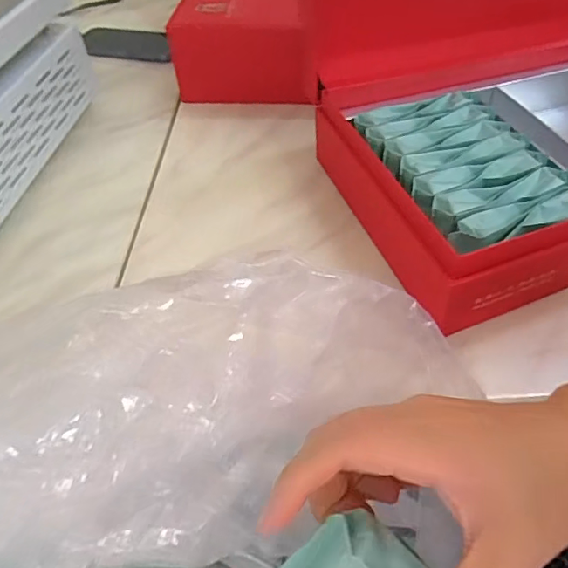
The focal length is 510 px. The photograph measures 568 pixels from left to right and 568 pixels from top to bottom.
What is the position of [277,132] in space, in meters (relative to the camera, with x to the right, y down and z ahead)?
(-0.006, -0.171, 0.558)

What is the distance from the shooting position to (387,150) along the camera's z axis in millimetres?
419

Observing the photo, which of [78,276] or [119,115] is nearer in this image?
[78,276]

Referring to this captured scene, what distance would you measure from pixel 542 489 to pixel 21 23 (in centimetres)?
50.4

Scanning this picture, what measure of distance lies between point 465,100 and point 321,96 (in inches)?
5.70

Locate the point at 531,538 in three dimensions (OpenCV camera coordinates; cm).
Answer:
(9.3, 9.4, 19.1)

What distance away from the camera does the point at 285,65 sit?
54.8cm

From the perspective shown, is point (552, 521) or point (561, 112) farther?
point (561, 112)

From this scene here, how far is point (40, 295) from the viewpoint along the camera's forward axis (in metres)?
0.43

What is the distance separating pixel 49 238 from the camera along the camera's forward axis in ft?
1.55

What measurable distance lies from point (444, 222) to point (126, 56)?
0.51 m

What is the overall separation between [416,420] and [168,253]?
0.924 feet

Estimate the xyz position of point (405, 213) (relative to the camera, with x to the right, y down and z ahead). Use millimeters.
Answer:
(89, -52, 357)

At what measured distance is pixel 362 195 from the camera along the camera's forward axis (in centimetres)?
42.3

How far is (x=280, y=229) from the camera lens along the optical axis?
0.45 metres

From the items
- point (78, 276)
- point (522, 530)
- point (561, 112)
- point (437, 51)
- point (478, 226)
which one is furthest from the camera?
point (561, 112)

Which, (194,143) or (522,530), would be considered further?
(194,143)

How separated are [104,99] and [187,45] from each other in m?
0.13

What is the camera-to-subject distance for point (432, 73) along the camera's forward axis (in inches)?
18.56

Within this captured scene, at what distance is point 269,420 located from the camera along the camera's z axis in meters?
0.21

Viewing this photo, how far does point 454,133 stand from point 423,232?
0.481 feet

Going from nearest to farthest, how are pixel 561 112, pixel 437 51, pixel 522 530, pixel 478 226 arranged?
pixel 522 530 → pixel 478 226 → pixel 437 51 → pixel 561 112

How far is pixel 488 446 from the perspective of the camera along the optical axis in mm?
197
